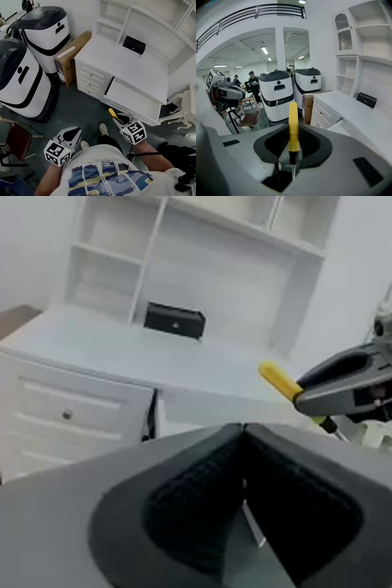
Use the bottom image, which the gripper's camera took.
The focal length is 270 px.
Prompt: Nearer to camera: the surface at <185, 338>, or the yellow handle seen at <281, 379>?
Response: the yellow handle seen at <281, 379>

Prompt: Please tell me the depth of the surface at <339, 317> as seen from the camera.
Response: 129.5 cm

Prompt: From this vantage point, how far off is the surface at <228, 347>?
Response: 108.8 cm

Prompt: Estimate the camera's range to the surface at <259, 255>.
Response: 106.4 cm

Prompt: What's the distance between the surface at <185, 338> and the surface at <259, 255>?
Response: 51.5 cm

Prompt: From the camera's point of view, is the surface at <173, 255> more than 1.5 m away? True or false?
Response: false

